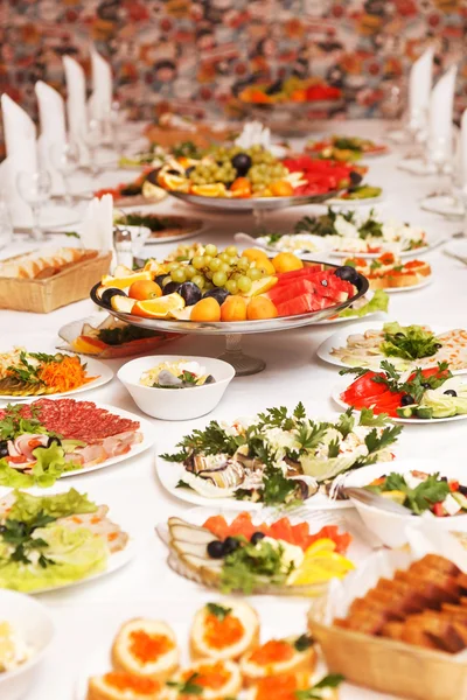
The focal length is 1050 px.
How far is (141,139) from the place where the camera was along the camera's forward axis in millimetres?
6094

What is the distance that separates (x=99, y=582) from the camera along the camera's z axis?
61.4 inches

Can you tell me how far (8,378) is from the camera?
7.57ft

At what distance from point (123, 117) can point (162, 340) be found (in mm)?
4090

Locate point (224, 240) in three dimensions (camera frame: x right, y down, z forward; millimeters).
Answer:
(-32, -400, 3840)

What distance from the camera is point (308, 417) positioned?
2.13m

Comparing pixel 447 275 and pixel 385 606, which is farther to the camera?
pixel 447 275

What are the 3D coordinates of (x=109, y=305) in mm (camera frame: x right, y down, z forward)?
(-279, -101, 2354)

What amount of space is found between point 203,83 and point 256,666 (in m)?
6.56

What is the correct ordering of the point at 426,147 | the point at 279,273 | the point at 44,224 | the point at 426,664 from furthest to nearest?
the point at 426,147 > the point at 44,224 > the point at 279,273 > the point at 426,664

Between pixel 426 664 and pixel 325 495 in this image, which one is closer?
pixel 426 664

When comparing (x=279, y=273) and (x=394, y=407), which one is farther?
(x=279, y=273)

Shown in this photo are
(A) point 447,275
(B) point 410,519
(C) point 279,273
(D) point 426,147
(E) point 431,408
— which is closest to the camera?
(B) point 410,519

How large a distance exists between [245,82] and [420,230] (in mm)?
4071

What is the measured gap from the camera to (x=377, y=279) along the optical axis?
3.11 m

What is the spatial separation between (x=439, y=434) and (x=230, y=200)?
1677 millimetres

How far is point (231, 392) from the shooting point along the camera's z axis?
2338mm

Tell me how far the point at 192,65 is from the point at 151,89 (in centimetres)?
34

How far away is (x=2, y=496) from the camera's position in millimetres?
1772

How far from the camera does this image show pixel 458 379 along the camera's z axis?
2193 mm

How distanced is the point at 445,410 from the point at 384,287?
106 cm

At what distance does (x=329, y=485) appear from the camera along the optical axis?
1.77 metres

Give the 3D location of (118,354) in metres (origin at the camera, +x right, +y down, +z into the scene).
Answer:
(-0.28, 0.01, 2.55)
